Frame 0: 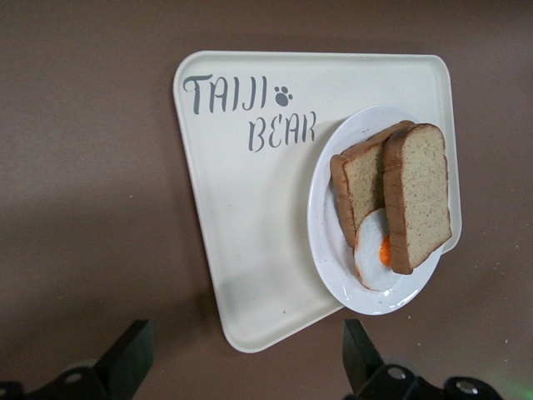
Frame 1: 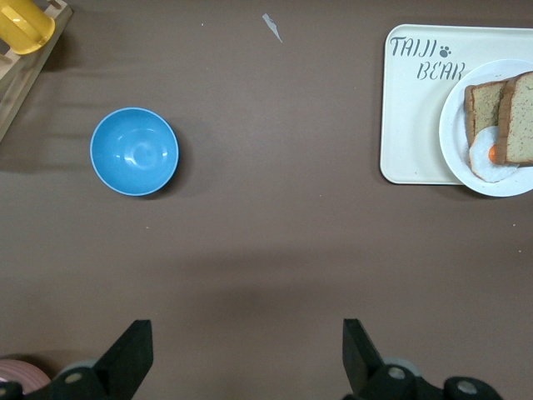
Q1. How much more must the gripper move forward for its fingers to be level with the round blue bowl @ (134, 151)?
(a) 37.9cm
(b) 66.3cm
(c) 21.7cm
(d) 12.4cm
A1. a

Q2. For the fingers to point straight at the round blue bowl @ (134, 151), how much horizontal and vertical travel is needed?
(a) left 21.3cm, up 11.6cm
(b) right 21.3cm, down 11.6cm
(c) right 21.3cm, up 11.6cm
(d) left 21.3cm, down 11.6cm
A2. a

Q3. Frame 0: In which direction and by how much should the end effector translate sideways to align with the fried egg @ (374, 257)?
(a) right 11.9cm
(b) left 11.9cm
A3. a

